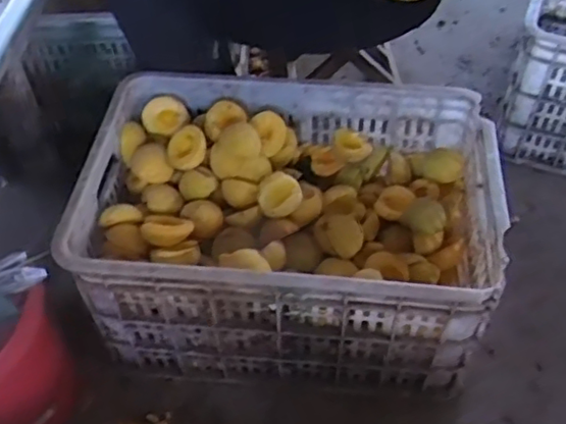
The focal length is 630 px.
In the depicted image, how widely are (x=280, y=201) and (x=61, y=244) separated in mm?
274

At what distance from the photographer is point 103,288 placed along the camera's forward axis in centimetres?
72.8

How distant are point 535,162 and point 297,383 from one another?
667 millimetres

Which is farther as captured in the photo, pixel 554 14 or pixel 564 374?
pixel 554 14

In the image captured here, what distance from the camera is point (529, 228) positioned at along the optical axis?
127.6cm

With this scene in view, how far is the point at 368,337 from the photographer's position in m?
0.806

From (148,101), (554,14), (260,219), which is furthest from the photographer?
(554,14)

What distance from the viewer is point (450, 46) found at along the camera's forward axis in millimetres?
1496

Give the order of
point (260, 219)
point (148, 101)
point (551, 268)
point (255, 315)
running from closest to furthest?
1. point (255, 315)
2. point (260, 219)
3. point (148, 101)
4. point (551, 268)

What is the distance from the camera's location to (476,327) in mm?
763

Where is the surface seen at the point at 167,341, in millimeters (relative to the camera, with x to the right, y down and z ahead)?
(-151, 171, 832)

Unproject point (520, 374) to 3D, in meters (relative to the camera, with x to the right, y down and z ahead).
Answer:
(0.368, 0.252, 0.959)

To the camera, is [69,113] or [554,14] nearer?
[69,113]

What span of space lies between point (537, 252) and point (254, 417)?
56.3cm

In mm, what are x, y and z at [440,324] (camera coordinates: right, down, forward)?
(191, 137, 758)

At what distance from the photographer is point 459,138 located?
97.4cm

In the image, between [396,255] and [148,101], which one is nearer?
[396,255]

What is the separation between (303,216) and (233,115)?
0.187 m

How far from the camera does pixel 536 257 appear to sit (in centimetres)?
107.3

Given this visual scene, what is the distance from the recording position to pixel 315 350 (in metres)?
0.844

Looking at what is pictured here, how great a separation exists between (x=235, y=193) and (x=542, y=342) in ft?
1.799

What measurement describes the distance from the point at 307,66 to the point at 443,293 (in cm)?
75.5

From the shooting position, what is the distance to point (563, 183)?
120.7 centimetres
